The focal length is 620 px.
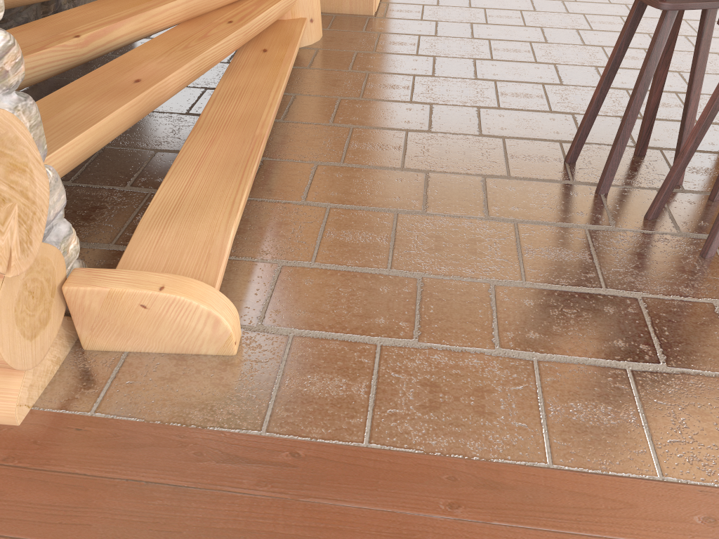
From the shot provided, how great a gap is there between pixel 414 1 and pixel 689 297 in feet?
13.1

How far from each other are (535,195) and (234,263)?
1.42 m

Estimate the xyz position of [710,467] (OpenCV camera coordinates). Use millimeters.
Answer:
(985, 555, 1748)

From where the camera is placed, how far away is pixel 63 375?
6.43ft

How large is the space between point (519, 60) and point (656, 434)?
3.13 m

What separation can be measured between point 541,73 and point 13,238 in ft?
11.5

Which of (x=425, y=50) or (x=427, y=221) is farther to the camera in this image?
(x=425, y=50)

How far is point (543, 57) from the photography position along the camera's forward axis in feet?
14.3

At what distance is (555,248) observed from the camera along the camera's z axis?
8.39 feet

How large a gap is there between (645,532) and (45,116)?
2410 mm

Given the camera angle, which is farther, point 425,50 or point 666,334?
point 425,50

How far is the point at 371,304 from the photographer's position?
2256 millimetres

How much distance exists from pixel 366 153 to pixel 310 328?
4.31ft

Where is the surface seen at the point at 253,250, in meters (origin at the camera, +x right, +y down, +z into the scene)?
(-0.43, -0.07, 2.50)

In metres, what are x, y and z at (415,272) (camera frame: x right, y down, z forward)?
(0.22, 0.01, 2.41)

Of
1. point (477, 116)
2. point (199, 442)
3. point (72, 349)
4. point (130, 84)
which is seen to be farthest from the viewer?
point (477, 116)

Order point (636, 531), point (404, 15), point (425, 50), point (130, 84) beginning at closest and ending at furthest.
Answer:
point (636, 531), point (130, 84), point (425, 50), point (404, 15)

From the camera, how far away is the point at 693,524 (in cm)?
161

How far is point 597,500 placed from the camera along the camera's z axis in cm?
166

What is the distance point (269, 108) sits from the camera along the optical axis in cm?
311

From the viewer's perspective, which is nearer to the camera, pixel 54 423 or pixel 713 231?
pixel 54 423

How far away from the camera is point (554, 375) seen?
6.59 feet

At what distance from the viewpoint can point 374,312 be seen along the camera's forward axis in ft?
7.30
